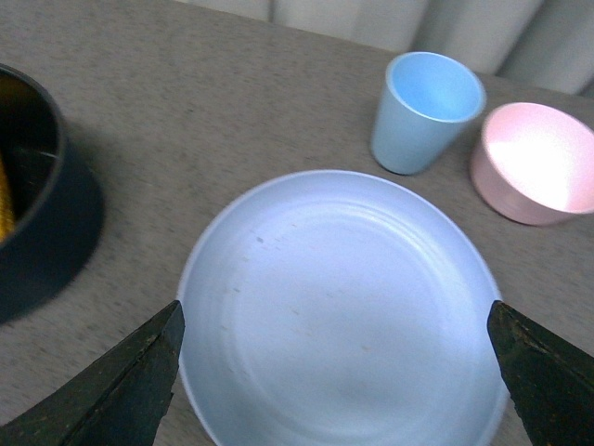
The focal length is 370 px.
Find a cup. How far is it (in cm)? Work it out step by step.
Location: (433, 97)
Endpoints: (417, 172), (442, 55)
Size in the image = √((442 − 417)² + (172 − 55)²) = 120 px
Real size ≈ 9.7 cm
Depth = focal length × real size ÷ size in the image = 370 × 9.7 ÷ 120 = 29.9 cm
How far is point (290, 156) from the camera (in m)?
0.34
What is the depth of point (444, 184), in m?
0.34
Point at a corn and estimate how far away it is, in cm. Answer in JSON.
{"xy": [6, 214], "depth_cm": 25.5}
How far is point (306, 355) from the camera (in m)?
0.25
